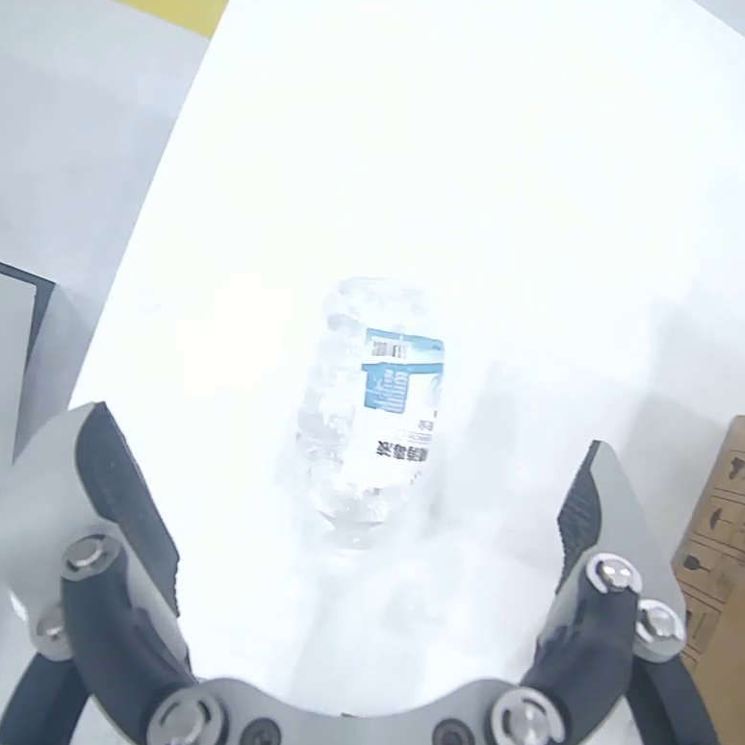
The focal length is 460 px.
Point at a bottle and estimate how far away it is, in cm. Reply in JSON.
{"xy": [367, 415], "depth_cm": 25.9}
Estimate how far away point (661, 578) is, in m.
0.09
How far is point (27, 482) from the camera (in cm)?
9.2
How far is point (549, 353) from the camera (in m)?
0.33
